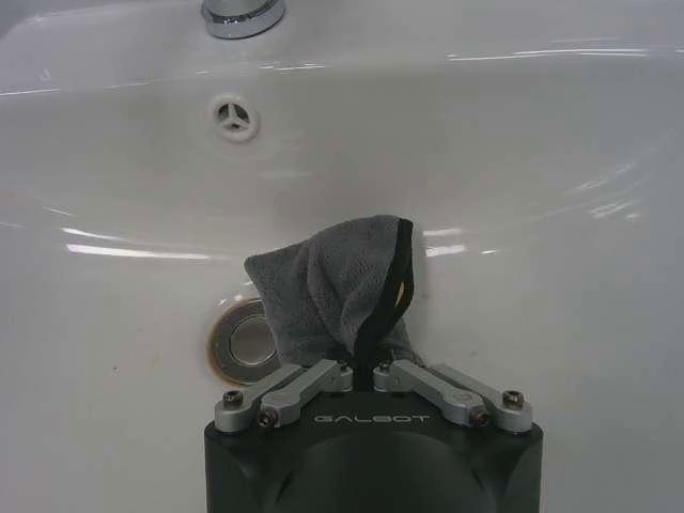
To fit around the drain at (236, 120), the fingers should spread three centimetres.
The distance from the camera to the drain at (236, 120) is twenty-four centimetres.
